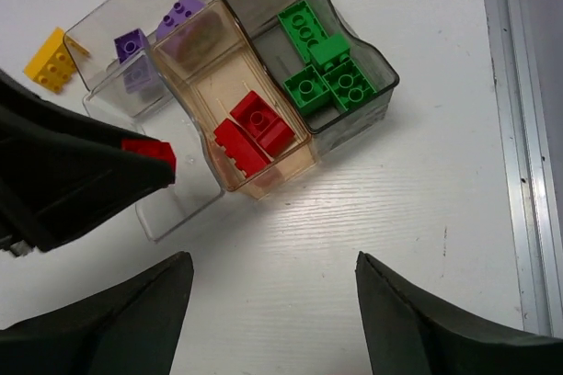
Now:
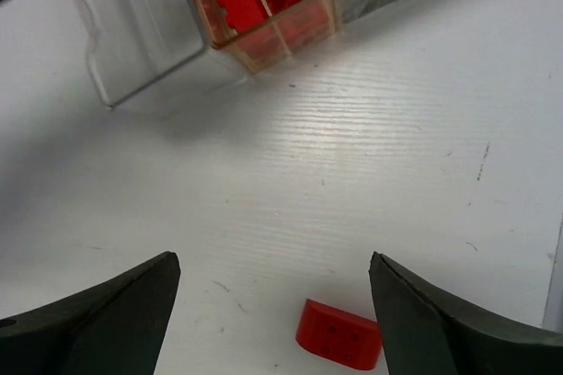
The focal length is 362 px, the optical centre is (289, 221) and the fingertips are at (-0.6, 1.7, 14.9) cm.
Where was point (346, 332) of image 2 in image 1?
out of view
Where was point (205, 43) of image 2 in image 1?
[222, 189]
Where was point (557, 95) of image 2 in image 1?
[486, 185]
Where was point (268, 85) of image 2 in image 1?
[269, 206]
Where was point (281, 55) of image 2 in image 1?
[277, 184]
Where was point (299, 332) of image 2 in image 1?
out of view
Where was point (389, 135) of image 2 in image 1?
[369, 231]
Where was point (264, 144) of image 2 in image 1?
[272, 251]
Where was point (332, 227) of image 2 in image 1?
[337, 311]
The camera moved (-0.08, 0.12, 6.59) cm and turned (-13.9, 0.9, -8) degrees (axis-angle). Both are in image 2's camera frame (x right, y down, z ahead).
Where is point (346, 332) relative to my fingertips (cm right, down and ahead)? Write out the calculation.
Match in image 1: out of view, so can't triangulate
Depth ~ 25.0 cm
Right of the camera = (x - centre x) * depth / focal length = (346 - 289) * 25.0 / 362 = 3.9 cm
Down from the camera = (y - centre y) * depth / focal length = (332 - 221) * 25.0 / 362 = 7.7 cm
Offset = (right, down, depth) - fingertips = (3.9, 7.7, 25.0) - (-0.6, 1.7, 14.9) = (4.5, 6.0, 10.1) cm
If I closed now, would that point be between the fingertips? no
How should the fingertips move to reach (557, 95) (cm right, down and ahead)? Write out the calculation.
Match in image 1: (486, 185)
Lens distortion: small
With the camera's turn undone = (486, 185) rotated by (13.9, -0.9, 8) degrees = (497, 123)
Parallax in x = 497 - 557 = -60 px
Pixels from centre = 497 - 289 = 208 px
Depth = (focal length * move right - pixels from centre * move ahead) / parallax = (362 * (-0.08) - 208 * 6.59) / (-60) = (-28.96 - 1370.72) / (-60) = -1399.68 / (-60) = 23.3 cm
Right of the camera ~ 17.5 cm
Down from the camera ~ -8.3 cm
Offset = (right, down, depth) - fingertips = (17.5, -8.3, 23.3) - (-0.6, 1.7, 14.9) = (18.1, -10.0, 8.4) cm
If I closed now, would that point be between the fingertips? no
